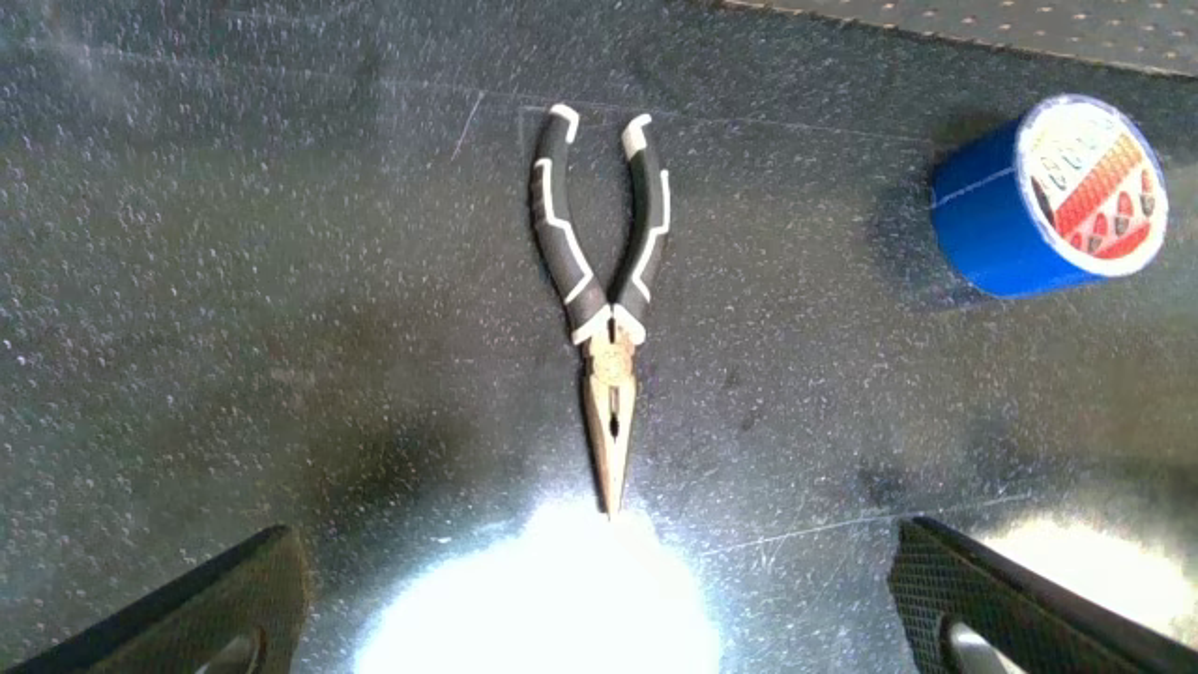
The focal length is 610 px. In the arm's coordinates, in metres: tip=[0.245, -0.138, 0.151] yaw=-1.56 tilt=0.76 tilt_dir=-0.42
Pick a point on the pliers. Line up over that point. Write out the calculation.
Pliers: pixel (605, 321)
Spot straight below the gripper: (474, 504)
Error right in the picture ≈ 0.045 m
Error up in the picture ≈ 0.072 m
Picture right, in the arm's axes = (cos(yaw), sin(yaw)) = (cos(-1.56), sin(-1.56)) = (0.011, -1.000)
Picture up, in the arm's axes = (-sin(yaw), cos(yaw)) = (1.000, 0.011)
Move = error right × picture right + error up × picture up = 0.045 × (0.011, -1.000) + 0.072 × (1.000, 0.011) = (0.072, -0.044) m
New position = tip + move = (0.245, -0.138) + (0.072, -0.044) = (0.317, -0.182) m
Length of the move = √(0.072² + (-0.044)²) = 0.084 m
Already lined up (within 0.02 m)? 0.084 ≥ 0.02, so no
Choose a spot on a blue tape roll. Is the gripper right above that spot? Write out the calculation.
Blue tape roll: pixel (1041, 233)
Spot straight below the gripper: (474, 504)
Error right in the picture ≈ 0.243 m
Error up in the picture ≈ 0.123 m
Picture right, in the arm's axes = (cos(yaw), sin(yaw)) = (cos(-1.56), sin(-1.56)) = (0.011, -1.000)
Picture up, in the arm's axes = (-sin(yaw), cos(yaw)) = (1.000, 0.011)
Move = error right × picture right + error up × picture up = 0.243 × (0.011, -1.000) + 0.123 × (1.000, 0.011) = (0.126, -0.242) m
New position = tip + move = (0.245, -0.138) + (0.126, -0.242) = (0.371, -0.380) m
Length of the move = √(0.126² + (-0.242)²) = 0.273 m
Lined up (within 0.02 m)? 0.273 ≥ 0.02, so no
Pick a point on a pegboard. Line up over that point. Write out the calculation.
Pegboard: pixel (1137, 34)
Spot straight below the gripper: (474, 504)
Error right in the picture ≈ 0.352 m
Error up in the picture ≈ 0.261 m
Picture right, in the arm's axes = (cos(yaw), sin(yaw)) = (cos(-1.56), sin(-1.56)) = (0.011, -1.000)
Picture up, in the arm's axes = (-sin(yaw), cos(yaw)) = (1.000, 0.011)
Move = error right × picture right + error up × picture up = 0.352 × (0.011, -1.000) + 0.261 × (1.000, 0.011) = (0.265, -0.349) m
New position = tip + move = (0.245, -0.138) + (0.265, -0.349) = (0.510, -0.487) m
Length of the move = √(0.265² + (-0.349)²) = 0.438 m
Already lined up (within 0.02 m)? 0.438 ≥ 0.02, so no
